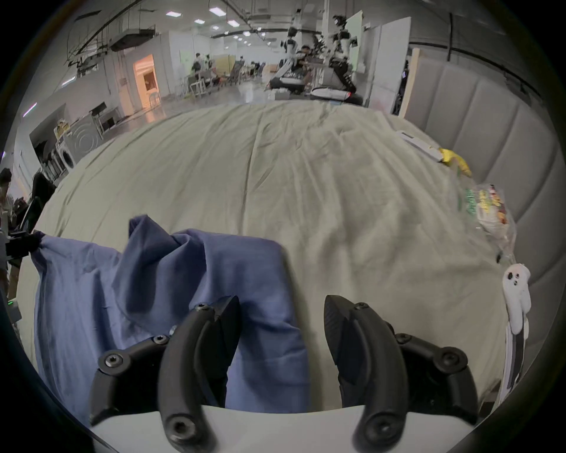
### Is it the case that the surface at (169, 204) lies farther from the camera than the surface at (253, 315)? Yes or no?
Yes.

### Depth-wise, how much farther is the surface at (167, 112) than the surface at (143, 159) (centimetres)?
255.0 centimetres.

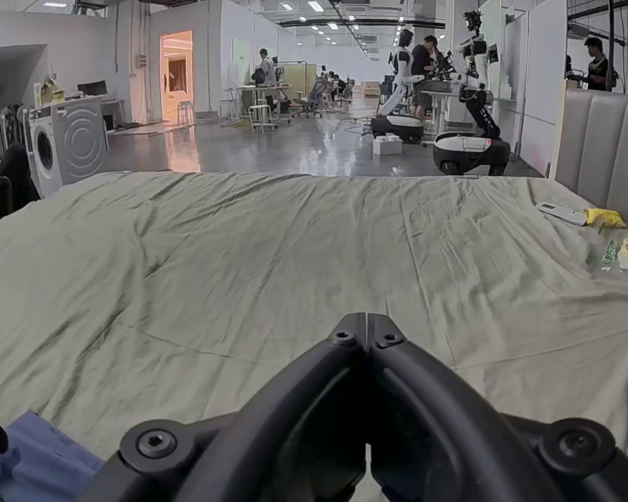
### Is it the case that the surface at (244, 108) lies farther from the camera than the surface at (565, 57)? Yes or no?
Yes.

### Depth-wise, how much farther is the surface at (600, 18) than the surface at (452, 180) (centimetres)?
277.1 centimetres.

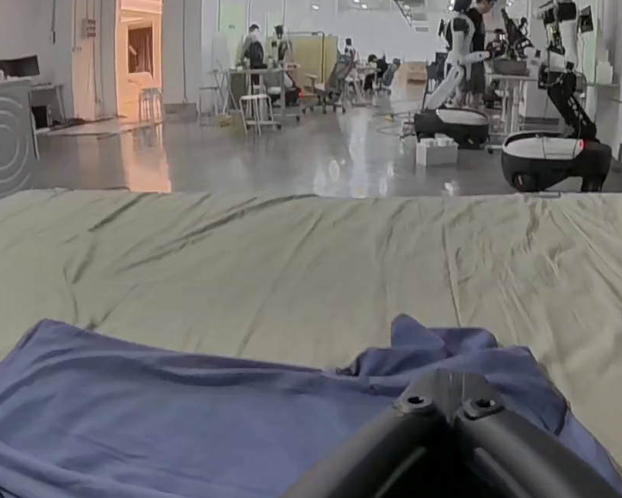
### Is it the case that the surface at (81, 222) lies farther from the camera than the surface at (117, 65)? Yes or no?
No.

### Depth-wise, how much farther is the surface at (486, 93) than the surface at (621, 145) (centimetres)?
138.9 centimetres.

